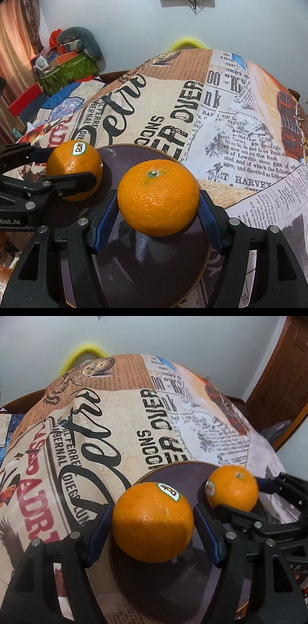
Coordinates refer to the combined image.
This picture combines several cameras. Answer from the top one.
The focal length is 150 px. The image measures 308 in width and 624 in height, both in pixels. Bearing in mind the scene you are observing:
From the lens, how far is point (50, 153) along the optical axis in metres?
0.145

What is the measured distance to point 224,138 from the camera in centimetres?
19.3

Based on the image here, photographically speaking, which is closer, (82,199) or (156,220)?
(156,220)

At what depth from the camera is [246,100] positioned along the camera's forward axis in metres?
0.252

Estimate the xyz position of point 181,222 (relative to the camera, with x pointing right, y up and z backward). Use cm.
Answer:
(1.8, -4.5, -8.8)

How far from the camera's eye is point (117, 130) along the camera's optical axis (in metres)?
0.240

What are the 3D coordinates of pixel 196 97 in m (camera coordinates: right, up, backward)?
(0.080, 0.108, -0.254)

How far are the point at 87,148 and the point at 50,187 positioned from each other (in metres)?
0.063

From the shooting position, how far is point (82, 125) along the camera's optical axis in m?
0.247

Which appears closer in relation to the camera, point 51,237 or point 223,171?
point 51,237

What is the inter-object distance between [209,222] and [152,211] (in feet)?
0.119

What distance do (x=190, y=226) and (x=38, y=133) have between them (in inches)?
14.55

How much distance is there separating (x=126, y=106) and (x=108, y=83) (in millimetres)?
632

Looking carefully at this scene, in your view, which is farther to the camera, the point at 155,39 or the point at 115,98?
the point at 155,39

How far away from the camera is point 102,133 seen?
235 millimetres

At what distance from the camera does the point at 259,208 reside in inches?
4.47

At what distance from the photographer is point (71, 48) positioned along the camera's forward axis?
1008mm

